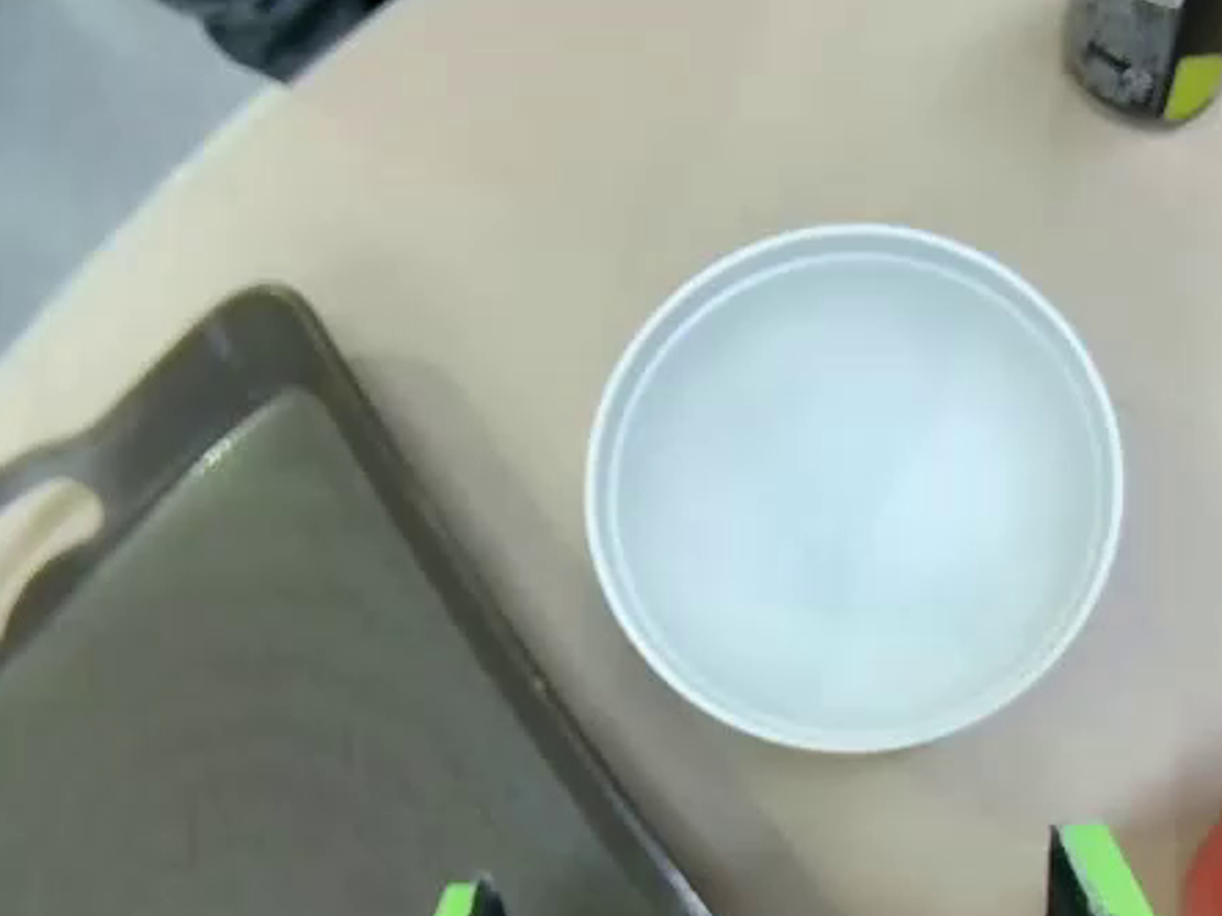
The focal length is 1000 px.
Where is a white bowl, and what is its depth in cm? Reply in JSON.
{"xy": [850, 486], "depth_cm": 25.0}
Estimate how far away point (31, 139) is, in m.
1.28
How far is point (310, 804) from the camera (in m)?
0.24
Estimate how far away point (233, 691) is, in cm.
24.9
